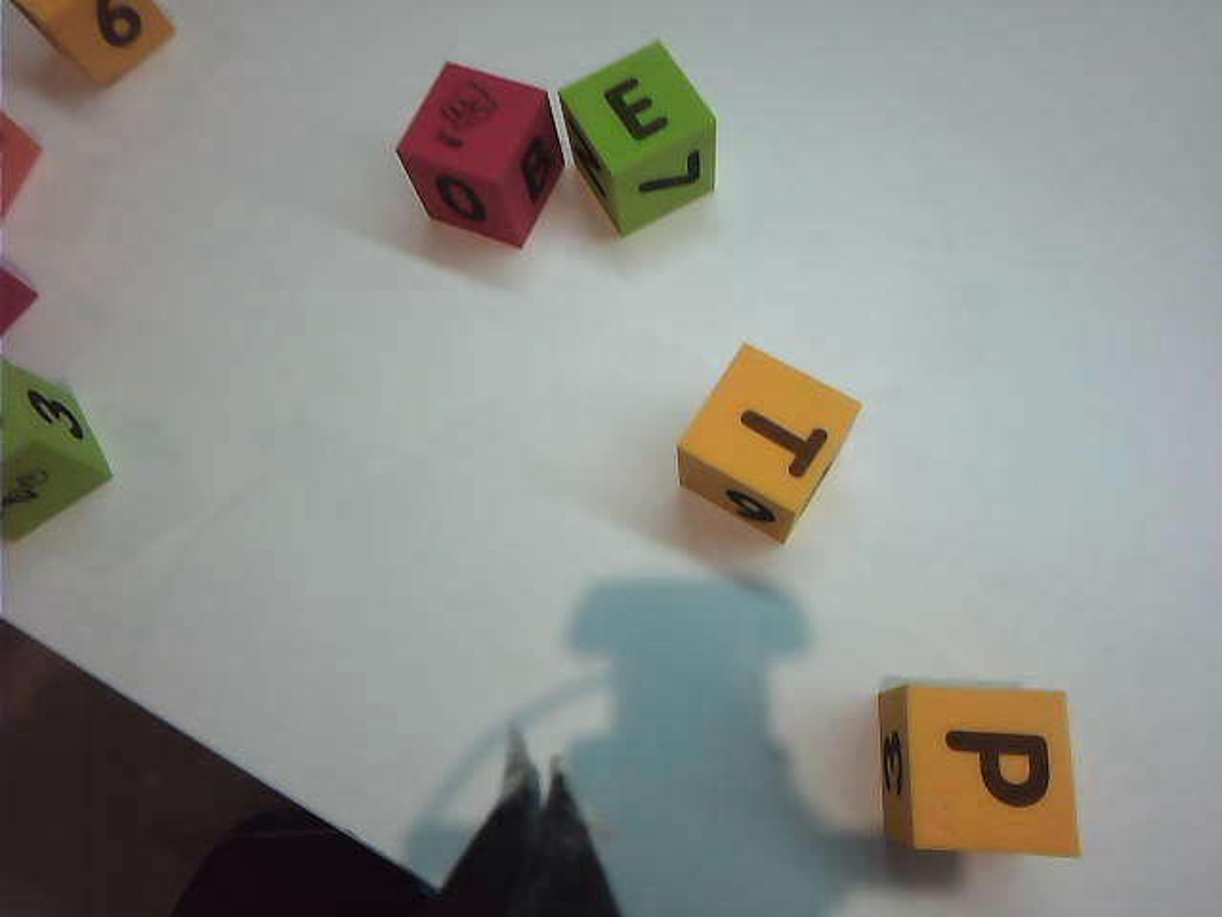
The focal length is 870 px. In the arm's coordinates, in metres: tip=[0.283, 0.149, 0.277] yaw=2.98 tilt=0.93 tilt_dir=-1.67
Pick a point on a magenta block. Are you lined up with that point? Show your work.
Magenta block: at (482, 157)
Where the gripper would land, going straight down: (660, 800)
Gap right in the image ≈ -0.075 m
Gap up in the image ≈ 0.253 m
Image right, in the arm's axes = (cos(yaw), sin(yaw)) = (cos(2.98), sin(2.98)) = (-0.987, 0.161)
Image up, in the arm's axes = (-sin(yaw), cos(yaw)) = (-0.161, -0.987)
Move = gap right × image right + gap up × image up = -0.075 × (-0.987, 0.161) + 0.253 × (-0.161, -0.987) = (0.033, -0.262) m
Goal = tip + move = (0.283, 0.149) + (0.033, -0.262) = (0.316, -0.113) m
Distance to move = √(0.033² + (-0.262)²) = 0.264 m
Lined up (within 0.02 m)? 0.264 ≥ 0.02, so no
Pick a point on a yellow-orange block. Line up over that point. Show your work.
Yellow-orange block: at (978, 759)
Where the gripper would land, going straight down: (660, 800)
Gap right in the image ≈ 0.103 m
Gap up in the image ≈ 0.015 m
Image right, in the arm's axes = (cos(yaw), sin(yaw)) = (cos(2.98), sin(2.98)) = (-0.987, 0.161)
Image up, in the arm's axes = (-sin(yaw), cos(yaw)) = (-0.161, -0.987)
Move = gap right × image right + gap up × image up = 0.103 × (-0.987, 0.161) + 0.015 × (-0.161, -0.987) = (-0.104, 0.002) m
Goal = tip + move = (0.283, 0.149) + (-0.104, 0.002) = (0.179, 0.151) m
Distance to move = √((-0.104)² + 0.002²) = 0.104 m
Lined up already (within 0.02 m)? 0.104 ≥ 0.02, so no
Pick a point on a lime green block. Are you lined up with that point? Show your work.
Lime green block: at (642, 128)
Where the gripper would land, going straight down: (660, 800)
Gap right in the image ≈ -0.007 m
Gap up in the image ≈ 0.265 m
Image right, in the arm's axes = (cos(yaw), sin(yaw)) = (cos(2.98), sin(2.98)) = (-0.987, 0.161)
Image up, in the arm's axes = (-sin(yaw), cos(yaw)) = (-0.161, -0.987)
Move = gap right × image right + gap up × image up = -0.007 × (-0.987, 0.161) + 0.265 × (-0.161, -0.987) = (-0.036, -0.263) m
Goal = tip + move = (0.283, 0.149) + (-0.036, -0.263) = (0.247, -0.114) m
Distance to move = √((-0.036)² + (-0.263)²) = 0.265 m
Lined up (within 0.02 m)? 0.265 ≥ 0.02, so no
